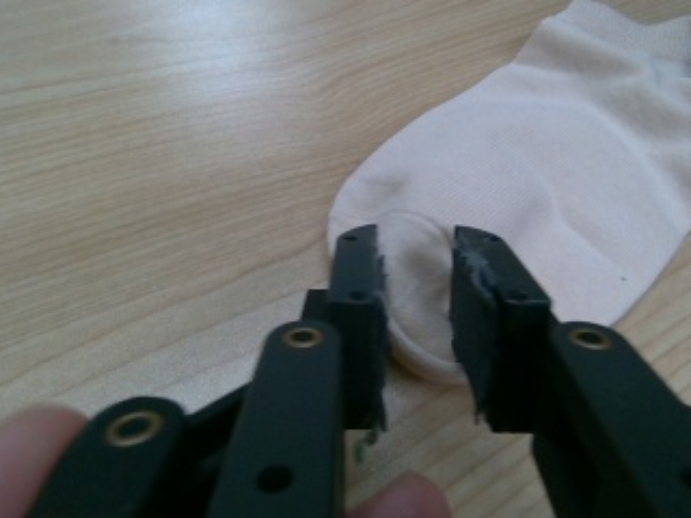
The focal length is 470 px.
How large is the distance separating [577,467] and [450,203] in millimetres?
63

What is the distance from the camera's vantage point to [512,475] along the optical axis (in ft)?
0.32

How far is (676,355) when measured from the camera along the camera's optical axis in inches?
4.51

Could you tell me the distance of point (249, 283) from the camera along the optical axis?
0.12 metres

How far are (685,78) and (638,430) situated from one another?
162mm

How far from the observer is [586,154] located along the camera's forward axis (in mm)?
134

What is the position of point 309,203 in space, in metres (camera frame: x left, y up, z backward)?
(0.010, 0.015, -0.130)

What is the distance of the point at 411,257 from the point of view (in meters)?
0.10

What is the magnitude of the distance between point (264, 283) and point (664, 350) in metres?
0.10

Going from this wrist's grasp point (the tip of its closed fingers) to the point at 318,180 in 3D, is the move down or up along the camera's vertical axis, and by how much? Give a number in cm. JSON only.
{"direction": "up", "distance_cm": 3.0}

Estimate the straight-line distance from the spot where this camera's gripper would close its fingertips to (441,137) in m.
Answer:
0.04

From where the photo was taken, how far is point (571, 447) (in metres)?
0.06

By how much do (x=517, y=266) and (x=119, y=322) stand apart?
8.8 centimetres

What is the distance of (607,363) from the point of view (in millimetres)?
63

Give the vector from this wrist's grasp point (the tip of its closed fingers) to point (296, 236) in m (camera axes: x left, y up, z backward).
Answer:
(0.028, 0.014, -0.012)

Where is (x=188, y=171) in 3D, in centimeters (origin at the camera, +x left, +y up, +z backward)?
(4.3, 2.4, -13.2)

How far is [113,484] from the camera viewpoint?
51 mm

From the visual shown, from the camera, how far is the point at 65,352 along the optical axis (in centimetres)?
10.6

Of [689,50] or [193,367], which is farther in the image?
[689,50]

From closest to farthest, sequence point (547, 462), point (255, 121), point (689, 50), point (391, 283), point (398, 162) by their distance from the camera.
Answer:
1. point (547, 462)
2. point (391, 283)
3. point (398, 162)
4. point (255, 121)
5. point (689, 50)

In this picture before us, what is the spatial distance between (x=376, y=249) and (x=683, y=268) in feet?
0.31

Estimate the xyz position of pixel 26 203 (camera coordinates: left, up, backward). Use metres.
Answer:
(0.082, 0.014, -0.124)

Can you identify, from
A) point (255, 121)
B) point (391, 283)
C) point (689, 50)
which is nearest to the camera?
point (391, 283)

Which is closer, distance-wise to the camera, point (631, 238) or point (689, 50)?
point (631, 238)

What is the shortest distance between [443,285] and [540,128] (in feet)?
0.23

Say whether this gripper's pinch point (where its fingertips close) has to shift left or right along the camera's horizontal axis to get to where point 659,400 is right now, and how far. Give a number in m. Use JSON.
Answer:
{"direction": "right", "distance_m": 0.023}

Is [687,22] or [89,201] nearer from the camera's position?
[89,201]
